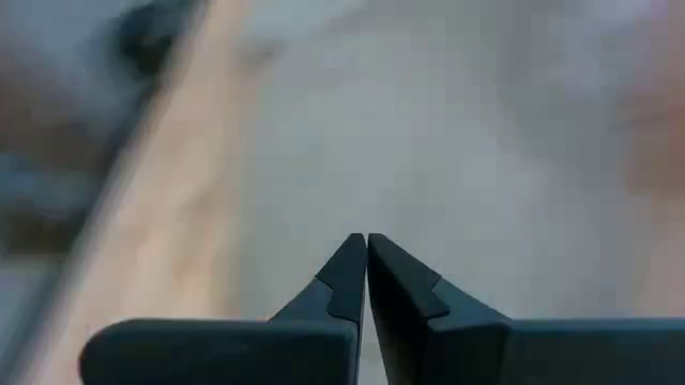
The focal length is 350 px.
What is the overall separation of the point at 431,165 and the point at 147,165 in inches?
9.17

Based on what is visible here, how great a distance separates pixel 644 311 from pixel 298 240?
234 mm

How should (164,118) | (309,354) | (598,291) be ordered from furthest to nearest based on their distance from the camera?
(164,118), (598,291), (309,354)

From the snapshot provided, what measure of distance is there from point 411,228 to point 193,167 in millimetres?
181

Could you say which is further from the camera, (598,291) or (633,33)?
(633,33)

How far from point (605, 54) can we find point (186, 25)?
428 mm

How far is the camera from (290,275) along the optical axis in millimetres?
239

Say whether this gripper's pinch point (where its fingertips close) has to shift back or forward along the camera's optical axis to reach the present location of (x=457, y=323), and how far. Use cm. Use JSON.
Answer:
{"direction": "back", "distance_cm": 5.2}

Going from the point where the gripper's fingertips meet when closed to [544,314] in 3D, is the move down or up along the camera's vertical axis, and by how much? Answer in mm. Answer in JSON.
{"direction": "down", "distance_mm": 60}

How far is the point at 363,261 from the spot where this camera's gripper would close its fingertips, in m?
0.026

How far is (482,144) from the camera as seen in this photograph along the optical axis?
0.944 ft

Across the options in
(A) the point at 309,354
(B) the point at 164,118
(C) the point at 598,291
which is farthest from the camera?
(B) the point at 164,118

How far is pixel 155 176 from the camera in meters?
0.279

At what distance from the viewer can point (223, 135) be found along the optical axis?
0.977ft

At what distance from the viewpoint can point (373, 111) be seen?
0.308m

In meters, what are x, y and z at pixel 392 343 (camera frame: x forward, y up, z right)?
(0.077, -0.033, 0.011)

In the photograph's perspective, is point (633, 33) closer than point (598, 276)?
No

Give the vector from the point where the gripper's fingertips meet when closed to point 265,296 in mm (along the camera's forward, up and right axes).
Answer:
(124, -51, -61)

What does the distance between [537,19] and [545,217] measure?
23.6cm

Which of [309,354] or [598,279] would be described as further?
[598,279]

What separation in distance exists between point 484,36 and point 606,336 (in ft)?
1.255

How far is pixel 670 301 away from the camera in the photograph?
226mm

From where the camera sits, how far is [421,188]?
0.268 meters

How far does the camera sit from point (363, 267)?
0.079 m

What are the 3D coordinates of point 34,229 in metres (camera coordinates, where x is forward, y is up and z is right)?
(0.259, -0.027, -0.231)

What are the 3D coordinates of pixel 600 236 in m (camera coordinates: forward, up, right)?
(0.248, -0.031, 0.187)

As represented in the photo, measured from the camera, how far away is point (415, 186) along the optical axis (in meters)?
0.270
